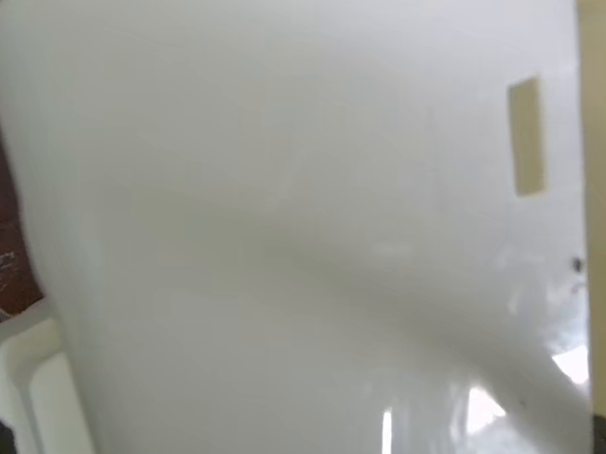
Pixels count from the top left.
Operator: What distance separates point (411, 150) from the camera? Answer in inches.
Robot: 2.5 inches
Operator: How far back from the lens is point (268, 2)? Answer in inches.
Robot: 2.2 inches
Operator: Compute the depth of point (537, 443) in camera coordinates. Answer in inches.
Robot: 3.2 inches
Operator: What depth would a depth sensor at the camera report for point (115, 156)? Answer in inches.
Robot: 2.3 inches
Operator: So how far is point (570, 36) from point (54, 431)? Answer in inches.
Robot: 6.0 inches
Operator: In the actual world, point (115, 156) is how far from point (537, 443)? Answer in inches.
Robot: 2.5 inches
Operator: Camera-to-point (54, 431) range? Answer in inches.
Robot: 6.2 inches
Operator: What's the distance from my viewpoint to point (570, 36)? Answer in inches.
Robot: 2.5 inches
